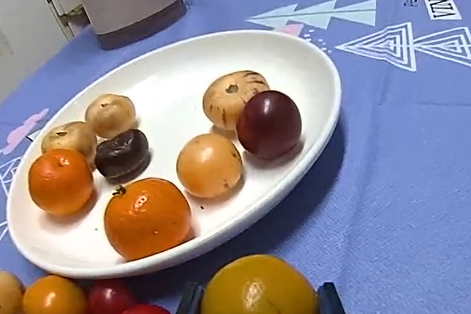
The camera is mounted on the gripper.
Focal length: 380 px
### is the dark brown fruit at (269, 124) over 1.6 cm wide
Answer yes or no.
Yes.

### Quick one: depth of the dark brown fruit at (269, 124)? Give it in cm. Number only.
20.5

